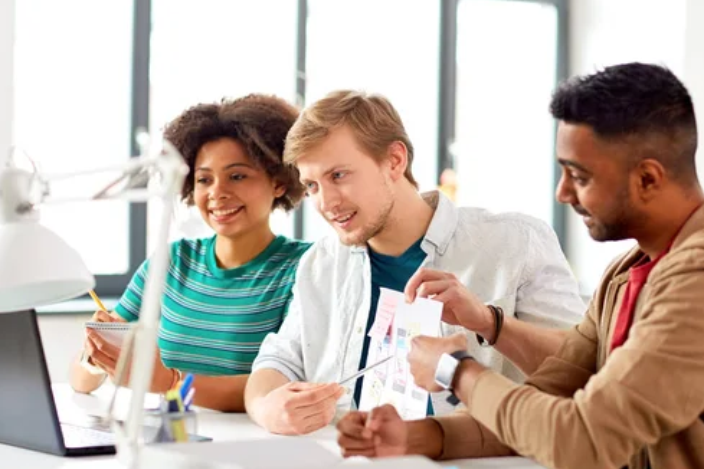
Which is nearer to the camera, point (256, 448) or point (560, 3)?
point (256, 448)

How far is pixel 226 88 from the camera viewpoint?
17.4ft

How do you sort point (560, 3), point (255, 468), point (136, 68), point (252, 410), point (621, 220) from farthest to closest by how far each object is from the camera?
point (560, 3) > point (136, 68) > point (252, 410) > point (621, 220) > point (255, 468)

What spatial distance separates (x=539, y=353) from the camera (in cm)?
232

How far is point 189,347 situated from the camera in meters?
2.98

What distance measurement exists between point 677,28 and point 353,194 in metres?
3.34

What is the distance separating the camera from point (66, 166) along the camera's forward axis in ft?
16.2

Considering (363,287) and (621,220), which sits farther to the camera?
(363,287)

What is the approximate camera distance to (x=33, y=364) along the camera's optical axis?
1.97 metres

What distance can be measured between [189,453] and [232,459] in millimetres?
56

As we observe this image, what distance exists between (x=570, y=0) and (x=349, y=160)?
3821 mm

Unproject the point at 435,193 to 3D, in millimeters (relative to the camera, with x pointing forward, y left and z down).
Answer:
(2736, -184, -90)

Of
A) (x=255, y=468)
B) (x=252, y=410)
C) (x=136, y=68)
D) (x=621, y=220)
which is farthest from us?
(x=136, y=68)

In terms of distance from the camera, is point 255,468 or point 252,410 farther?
point 252,410

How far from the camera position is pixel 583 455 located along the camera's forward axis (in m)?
1.69

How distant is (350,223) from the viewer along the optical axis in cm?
258

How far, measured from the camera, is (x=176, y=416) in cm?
178

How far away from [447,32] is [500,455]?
4005 mm

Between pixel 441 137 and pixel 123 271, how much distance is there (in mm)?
1641

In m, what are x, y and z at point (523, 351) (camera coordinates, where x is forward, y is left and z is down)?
(2.32, -0.32, 0.22)

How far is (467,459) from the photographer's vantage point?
1.97 metres

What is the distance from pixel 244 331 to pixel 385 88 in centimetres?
297

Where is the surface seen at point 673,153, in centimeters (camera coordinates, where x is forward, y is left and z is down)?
(181, -47, -12)
